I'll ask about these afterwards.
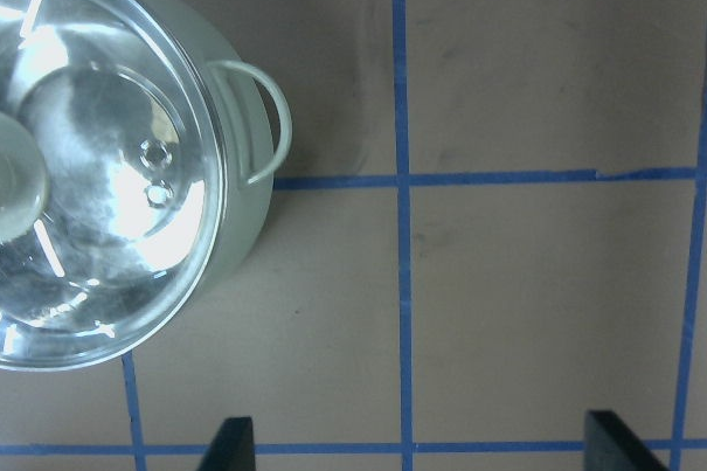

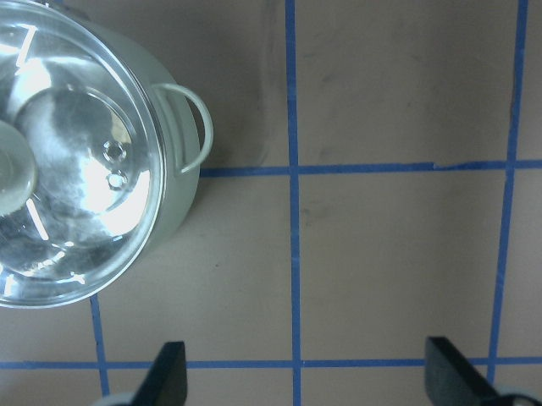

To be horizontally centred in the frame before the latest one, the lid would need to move right.
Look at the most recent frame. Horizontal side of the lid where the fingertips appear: right
